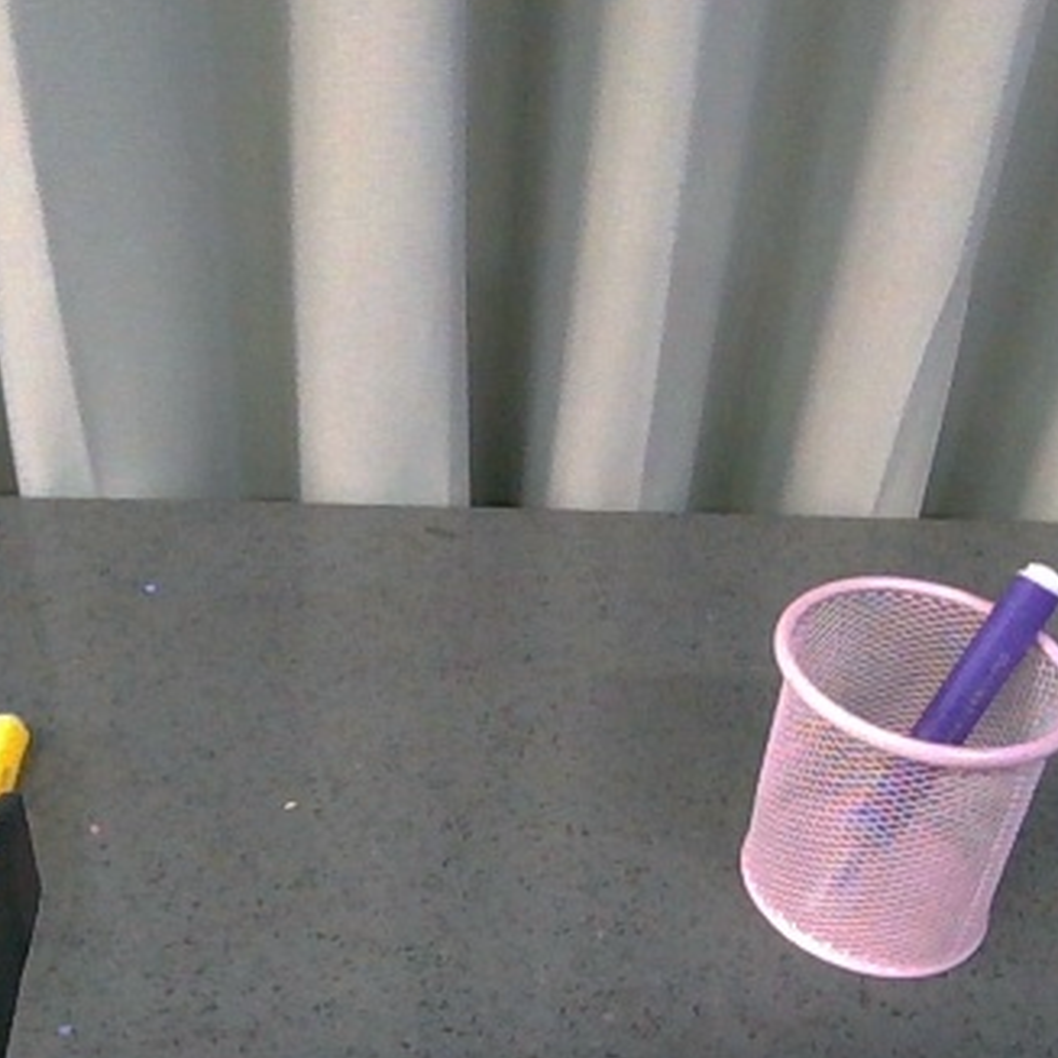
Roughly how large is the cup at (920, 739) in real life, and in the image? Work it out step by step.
Physical size ≈ 12.7 cm
Opposite edges: (883, 979), (944, 585)
Apparent size = sqrt((944 - 883)^2 + (979 - 585)^2) = 399 px
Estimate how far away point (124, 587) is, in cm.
59.7
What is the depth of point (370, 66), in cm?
54.6
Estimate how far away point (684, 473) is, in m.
0.677
